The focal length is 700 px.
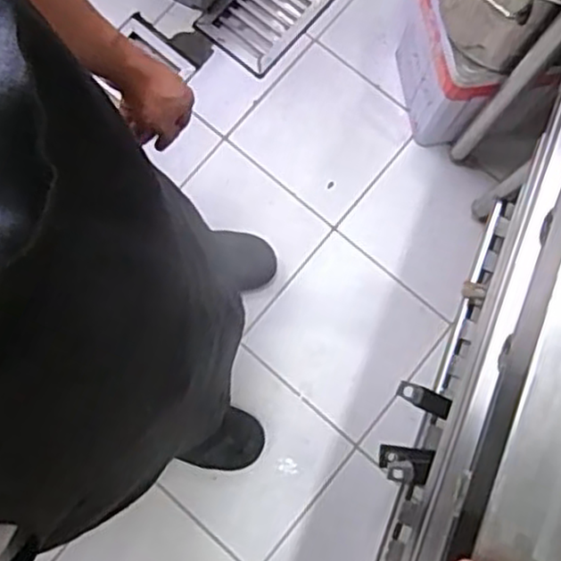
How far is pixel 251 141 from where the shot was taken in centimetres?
149.7

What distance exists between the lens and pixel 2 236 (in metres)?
0.271

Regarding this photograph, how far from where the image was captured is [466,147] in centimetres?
143.2

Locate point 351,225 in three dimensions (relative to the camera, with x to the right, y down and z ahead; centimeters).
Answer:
(14.8, -12.1, 147.5)

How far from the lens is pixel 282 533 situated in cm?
140.2

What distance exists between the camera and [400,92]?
149.1 cm

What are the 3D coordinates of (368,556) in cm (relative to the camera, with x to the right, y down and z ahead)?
(16.0, 49.6, 137.5)

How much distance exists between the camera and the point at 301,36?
1.536 meters

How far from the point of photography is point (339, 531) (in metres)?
1.396

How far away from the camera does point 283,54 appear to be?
152.6 cm

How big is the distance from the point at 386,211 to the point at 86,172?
3.926 feet

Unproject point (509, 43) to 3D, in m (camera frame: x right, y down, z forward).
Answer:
(0.350, -0.365, 1.050)

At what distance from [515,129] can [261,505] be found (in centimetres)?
92.6

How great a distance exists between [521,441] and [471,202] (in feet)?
2.956

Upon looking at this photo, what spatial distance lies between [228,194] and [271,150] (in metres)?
0.135

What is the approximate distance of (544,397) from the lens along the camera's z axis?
25.14 inches

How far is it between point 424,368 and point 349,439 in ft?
0.656

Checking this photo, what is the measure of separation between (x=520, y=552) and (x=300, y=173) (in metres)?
0.996
